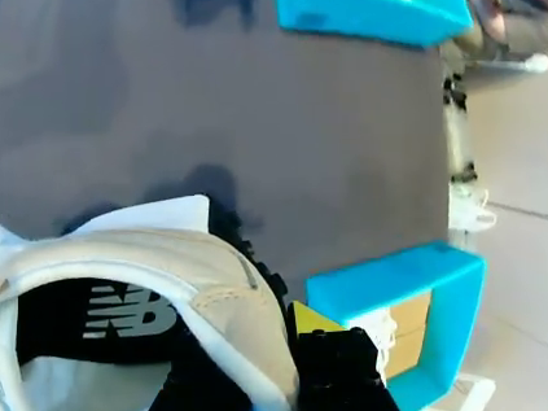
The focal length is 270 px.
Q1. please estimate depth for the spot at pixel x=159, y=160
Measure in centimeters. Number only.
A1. 35.8

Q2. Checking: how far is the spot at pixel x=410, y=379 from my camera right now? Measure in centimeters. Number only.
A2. 52.2

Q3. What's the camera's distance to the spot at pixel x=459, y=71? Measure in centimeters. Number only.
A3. 121.8

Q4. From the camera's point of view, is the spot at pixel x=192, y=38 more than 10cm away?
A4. Yep

